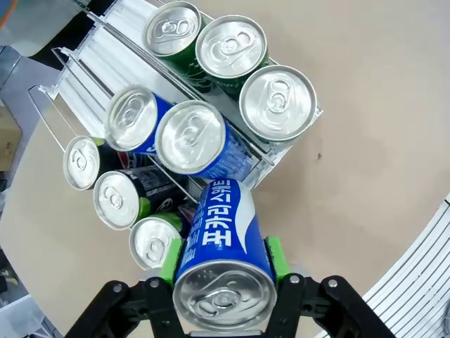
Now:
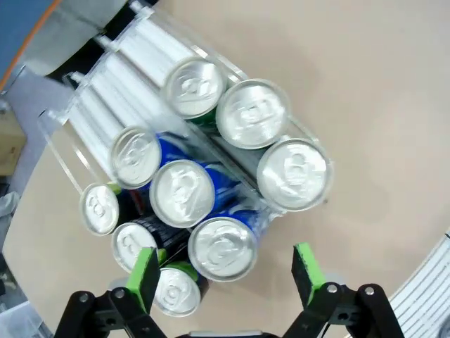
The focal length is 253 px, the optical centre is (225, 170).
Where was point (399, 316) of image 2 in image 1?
[403, 292]
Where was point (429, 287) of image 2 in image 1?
[433, 259]
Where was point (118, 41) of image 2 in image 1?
[105, 16]
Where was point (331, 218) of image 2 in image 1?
[325, 174]
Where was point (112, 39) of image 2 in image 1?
[98, 15]
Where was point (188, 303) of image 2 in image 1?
hidden
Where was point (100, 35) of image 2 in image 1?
[85, 12]
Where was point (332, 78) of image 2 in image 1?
[318, 35]
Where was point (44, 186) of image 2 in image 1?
[35, 163]
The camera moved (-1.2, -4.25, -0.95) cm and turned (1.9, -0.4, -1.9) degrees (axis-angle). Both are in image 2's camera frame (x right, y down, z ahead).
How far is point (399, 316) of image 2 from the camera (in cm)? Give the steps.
In image 1: (403, 292)
Lens distortion: too large to triangulate
Depth ≈ 39.2 cm
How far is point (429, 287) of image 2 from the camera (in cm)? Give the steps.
In image 1: (433, 259)
Lens distortion: too large to triangulate
Depth ≈ 37.9 cm
